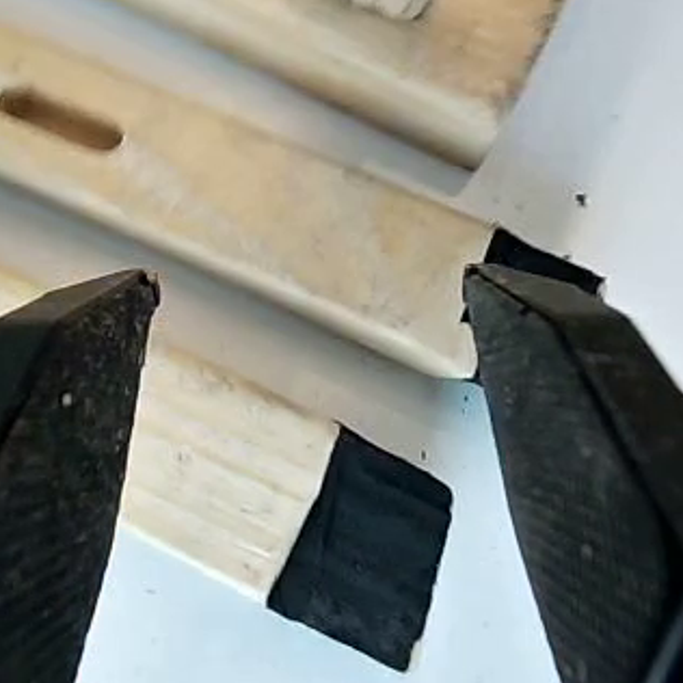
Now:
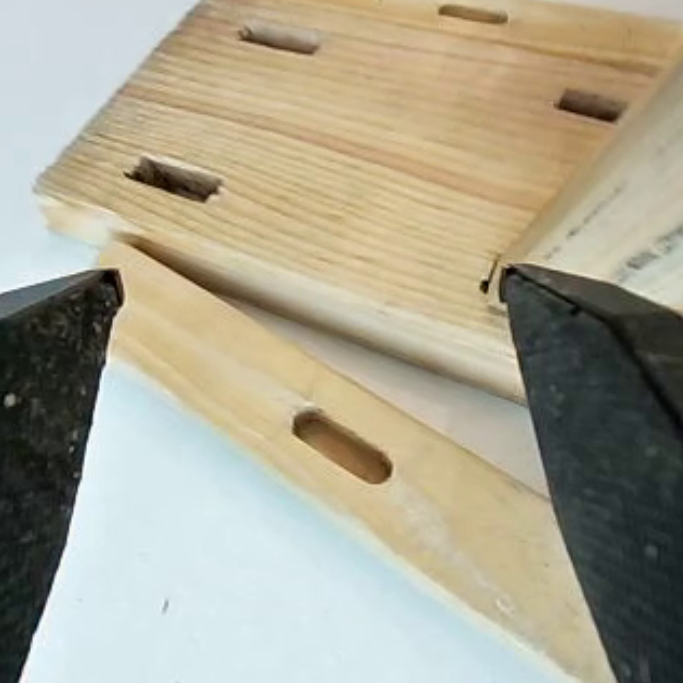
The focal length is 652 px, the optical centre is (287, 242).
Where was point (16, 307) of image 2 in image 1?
on the gripper
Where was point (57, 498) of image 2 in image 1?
on the gripper
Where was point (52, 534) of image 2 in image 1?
on the gripper
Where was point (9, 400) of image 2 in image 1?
on the gripper
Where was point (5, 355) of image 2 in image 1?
on the gripper
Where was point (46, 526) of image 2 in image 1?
on the gripper
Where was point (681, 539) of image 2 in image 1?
on the gripper
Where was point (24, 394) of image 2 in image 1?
on the gripper
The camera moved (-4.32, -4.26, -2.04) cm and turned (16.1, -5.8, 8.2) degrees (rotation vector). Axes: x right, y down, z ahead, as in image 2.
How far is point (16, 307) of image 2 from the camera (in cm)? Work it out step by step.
Same point in image 1: it moves with the camera, so can't triangulate
Depth by eye ≈ 7.7 cm
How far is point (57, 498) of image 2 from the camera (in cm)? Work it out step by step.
Same point in image 1: it moves with the camera, so can't triangulate
Depth by eye ≈ 8.0 cm
